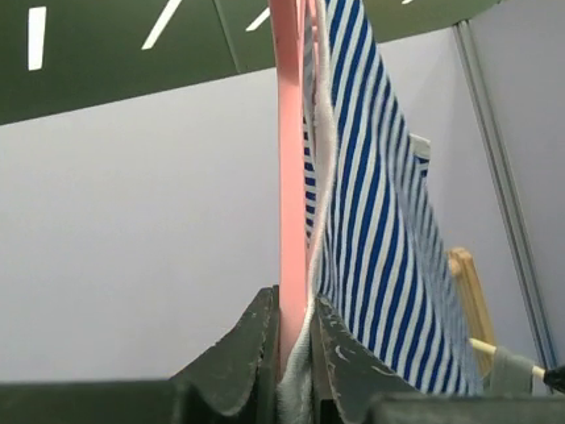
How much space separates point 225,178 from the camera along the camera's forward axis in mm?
832

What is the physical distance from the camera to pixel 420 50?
1.021 metres

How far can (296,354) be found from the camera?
0.111 meters

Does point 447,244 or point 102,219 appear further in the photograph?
point 447,244

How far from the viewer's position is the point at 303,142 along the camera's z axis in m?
0.152

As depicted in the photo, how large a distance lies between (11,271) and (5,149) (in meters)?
0.164

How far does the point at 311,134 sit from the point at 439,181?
0.921 meters

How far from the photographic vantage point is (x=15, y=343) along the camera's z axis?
2.268ft

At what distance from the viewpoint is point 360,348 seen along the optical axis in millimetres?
98

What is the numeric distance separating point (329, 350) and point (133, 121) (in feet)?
2.411

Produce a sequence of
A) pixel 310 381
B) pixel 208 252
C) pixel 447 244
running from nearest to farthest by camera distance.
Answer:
pixel 310 381 → pixel 208 252 → pixel 447 244

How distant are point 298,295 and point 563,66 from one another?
983 mm

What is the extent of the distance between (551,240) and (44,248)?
93.8cm

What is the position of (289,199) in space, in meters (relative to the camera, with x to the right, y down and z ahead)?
(0.002, -0.003, 0.136)

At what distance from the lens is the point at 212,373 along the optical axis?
0.085 meters

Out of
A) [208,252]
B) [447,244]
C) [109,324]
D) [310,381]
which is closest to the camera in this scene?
[310,381]

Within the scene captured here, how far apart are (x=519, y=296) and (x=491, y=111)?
40.9 centimetres

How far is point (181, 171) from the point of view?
803 millimetres

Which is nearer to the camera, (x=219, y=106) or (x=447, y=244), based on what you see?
(x=219, y=106)

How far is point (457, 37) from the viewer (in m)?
1.064

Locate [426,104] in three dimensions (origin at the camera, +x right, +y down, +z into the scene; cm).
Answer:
(28.6, -21.3, 101.8)

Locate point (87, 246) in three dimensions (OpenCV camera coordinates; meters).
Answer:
(-0.276, 0.050, 0.739)

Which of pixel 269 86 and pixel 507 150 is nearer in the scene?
pixel 269 86
